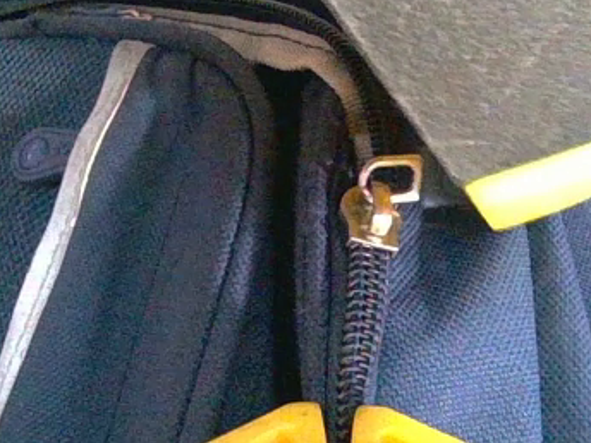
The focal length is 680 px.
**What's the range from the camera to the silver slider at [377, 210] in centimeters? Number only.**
10.6

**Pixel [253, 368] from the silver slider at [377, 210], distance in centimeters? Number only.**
3.3

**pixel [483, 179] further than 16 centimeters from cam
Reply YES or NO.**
NO

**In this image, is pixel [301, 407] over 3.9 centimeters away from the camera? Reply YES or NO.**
YES

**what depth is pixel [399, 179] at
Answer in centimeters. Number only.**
11.0

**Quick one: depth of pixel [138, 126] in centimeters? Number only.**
13.5

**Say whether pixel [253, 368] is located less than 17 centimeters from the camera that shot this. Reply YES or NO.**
YES

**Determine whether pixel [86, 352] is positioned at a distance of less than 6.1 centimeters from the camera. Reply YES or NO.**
NO

